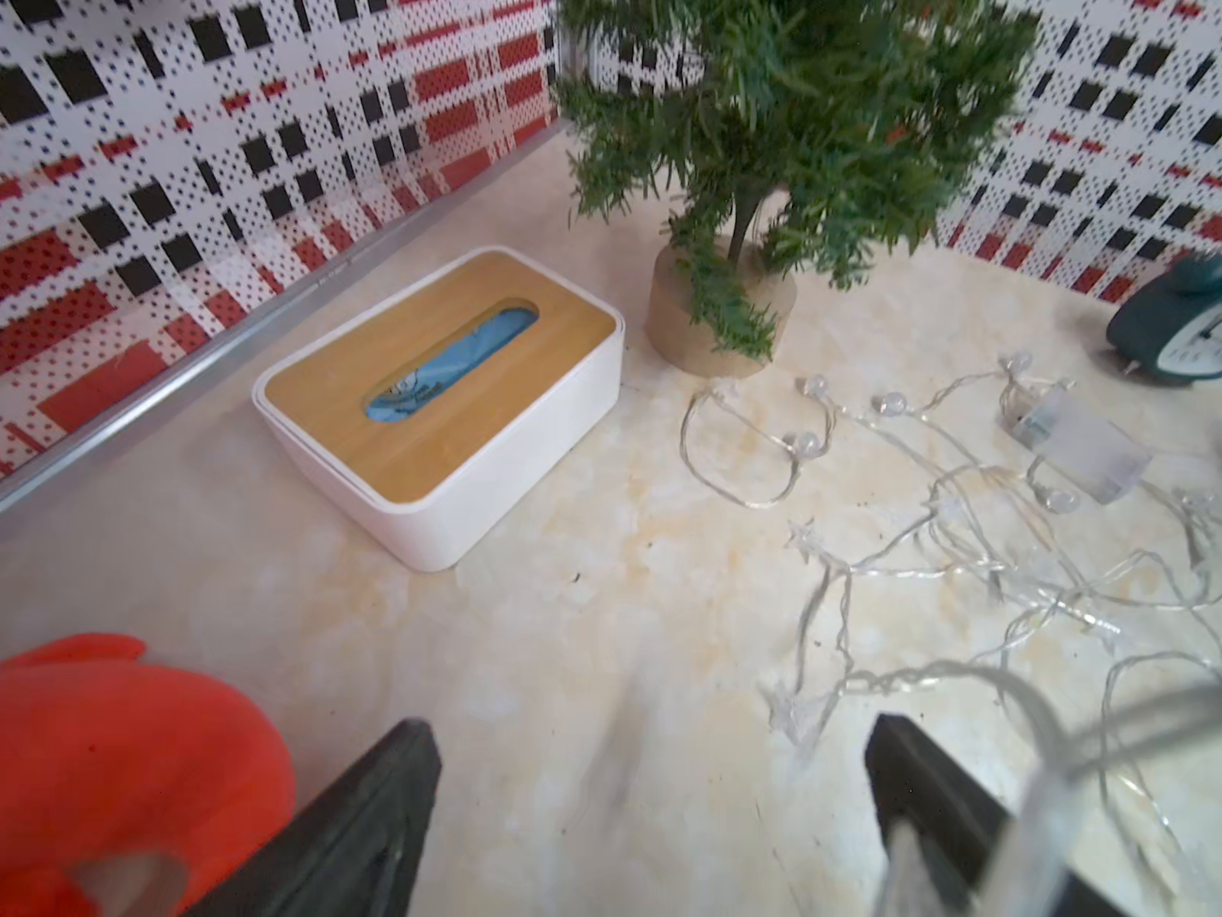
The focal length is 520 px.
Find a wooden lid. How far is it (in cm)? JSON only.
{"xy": [405, 456], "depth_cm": 24.9}
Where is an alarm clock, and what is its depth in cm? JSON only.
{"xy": [1188, 329], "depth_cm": 40.7}
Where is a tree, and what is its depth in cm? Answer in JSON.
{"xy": [848, 103], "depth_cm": 21.8}
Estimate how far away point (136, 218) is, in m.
0.327
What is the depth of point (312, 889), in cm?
6.2
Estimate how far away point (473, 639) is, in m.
0.260
